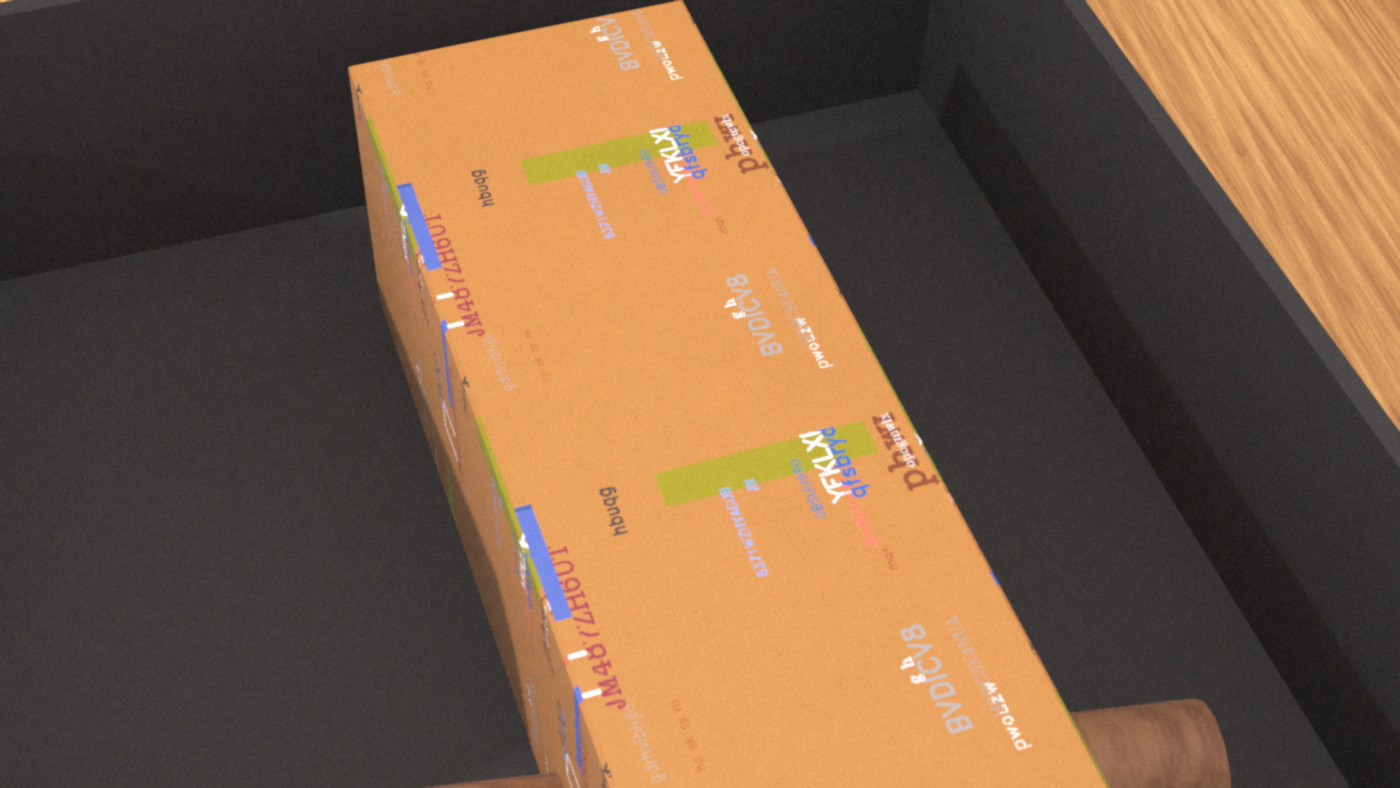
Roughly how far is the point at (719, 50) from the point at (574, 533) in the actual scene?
Roughly 18.5 centimetres in a straight line.

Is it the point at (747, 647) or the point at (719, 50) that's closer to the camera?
The point at (747, 647) is the nearer one.

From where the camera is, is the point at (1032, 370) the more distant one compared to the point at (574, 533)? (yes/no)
yes

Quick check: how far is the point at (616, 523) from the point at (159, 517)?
Just about 13.0 centimetres.

